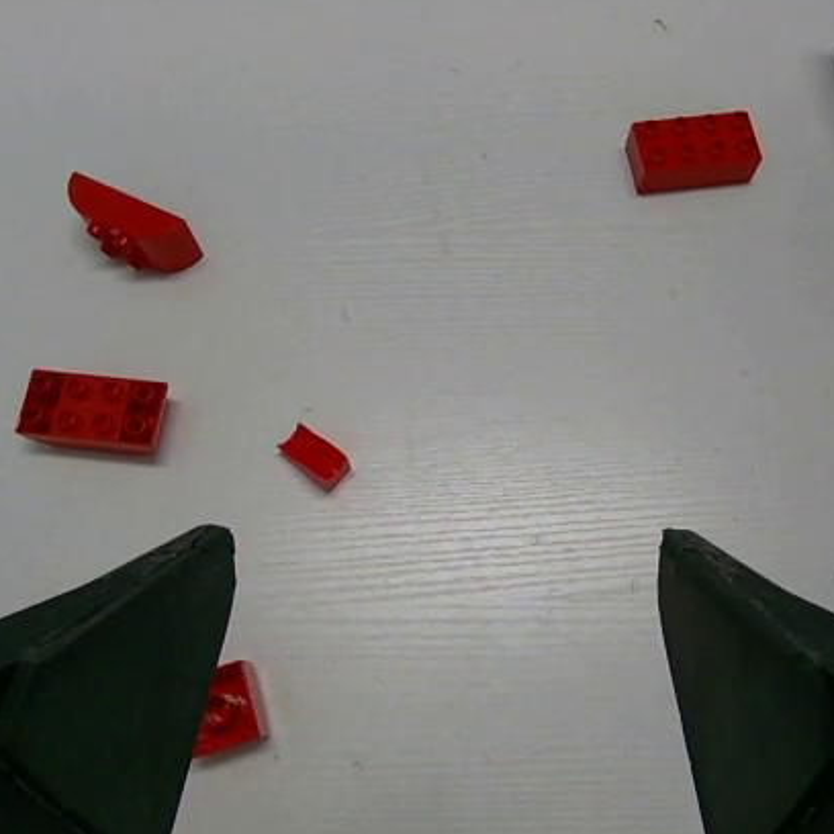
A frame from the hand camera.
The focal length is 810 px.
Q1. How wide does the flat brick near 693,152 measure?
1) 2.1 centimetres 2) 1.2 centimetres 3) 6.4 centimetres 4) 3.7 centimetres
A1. 4

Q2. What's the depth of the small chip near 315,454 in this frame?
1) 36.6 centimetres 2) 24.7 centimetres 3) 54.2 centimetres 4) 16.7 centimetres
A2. 1

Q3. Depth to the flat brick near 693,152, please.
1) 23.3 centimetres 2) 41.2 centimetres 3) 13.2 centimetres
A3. 2

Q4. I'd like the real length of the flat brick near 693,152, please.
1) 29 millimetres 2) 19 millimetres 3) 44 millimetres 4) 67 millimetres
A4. 4

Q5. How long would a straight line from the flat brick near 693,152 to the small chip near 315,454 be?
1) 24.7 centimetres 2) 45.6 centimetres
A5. 1

